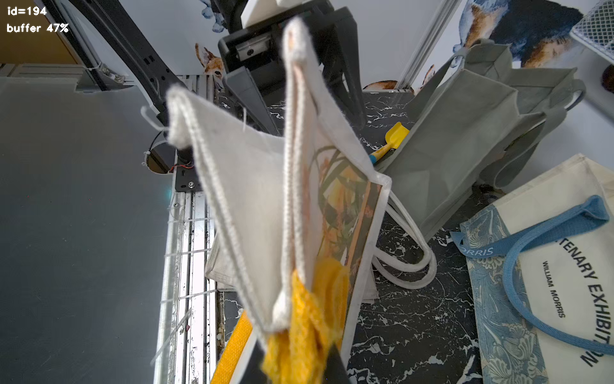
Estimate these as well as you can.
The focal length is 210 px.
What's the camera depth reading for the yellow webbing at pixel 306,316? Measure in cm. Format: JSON {"answer_cm": 6.4}
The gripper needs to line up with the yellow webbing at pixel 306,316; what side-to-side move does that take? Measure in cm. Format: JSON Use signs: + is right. {"right_cm": 0.2}
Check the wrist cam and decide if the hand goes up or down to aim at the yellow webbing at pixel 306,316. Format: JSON {"answer": "up"}
